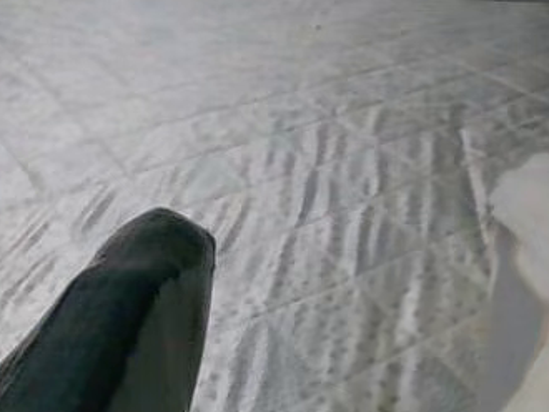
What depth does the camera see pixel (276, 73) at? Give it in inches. Roughly 40.9 inches
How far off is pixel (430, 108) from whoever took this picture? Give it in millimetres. Roughly 930 millimetres
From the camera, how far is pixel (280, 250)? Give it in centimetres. Roughly 69.1 centimetres
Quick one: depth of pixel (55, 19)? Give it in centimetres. Roughly 125.6 centimetres
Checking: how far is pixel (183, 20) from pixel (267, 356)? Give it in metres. Roughly 0.816 metres
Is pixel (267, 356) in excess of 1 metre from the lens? No
